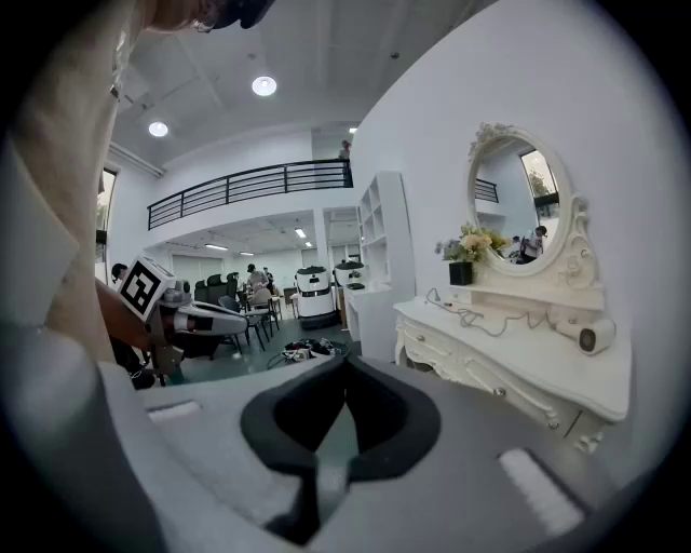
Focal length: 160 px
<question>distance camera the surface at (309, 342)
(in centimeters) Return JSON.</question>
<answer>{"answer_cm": 194.8}</answer>
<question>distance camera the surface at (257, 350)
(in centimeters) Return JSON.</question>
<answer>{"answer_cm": 211.6}</answer>
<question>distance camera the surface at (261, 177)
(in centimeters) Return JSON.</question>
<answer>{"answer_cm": 347.1}</answer>
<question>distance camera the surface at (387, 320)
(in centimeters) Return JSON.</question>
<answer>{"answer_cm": 154.8}</answer>
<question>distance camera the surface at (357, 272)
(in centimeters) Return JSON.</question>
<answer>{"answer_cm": 251.2}</answer>
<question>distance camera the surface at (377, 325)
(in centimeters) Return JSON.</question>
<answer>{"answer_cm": 154.0}</answer>
